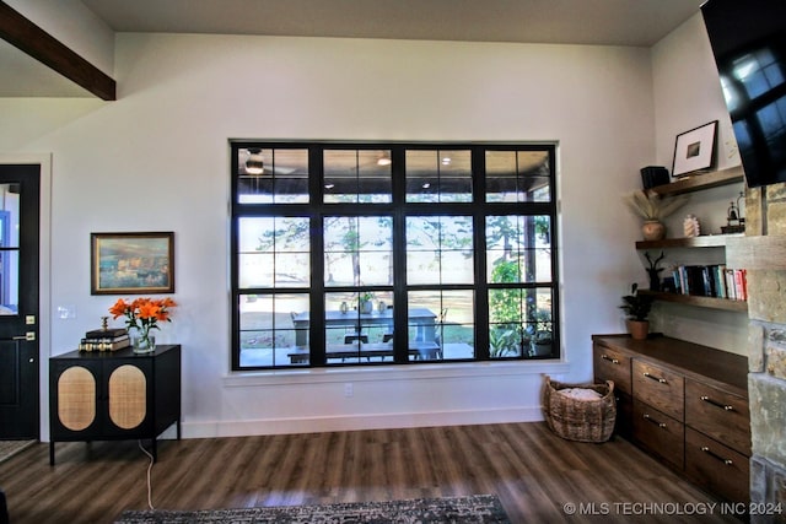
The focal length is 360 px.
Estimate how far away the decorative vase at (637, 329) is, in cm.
334.0
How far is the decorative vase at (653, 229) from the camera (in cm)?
332.8
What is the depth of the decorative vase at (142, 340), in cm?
289.5
